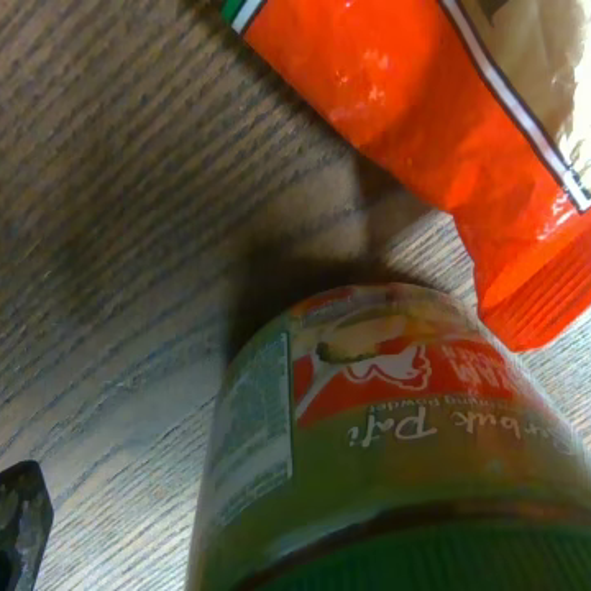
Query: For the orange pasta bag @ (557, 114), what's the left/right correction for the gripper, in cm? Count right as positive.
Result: 2.8
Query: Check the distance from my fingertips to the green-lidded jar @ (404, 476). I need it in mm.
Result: 41
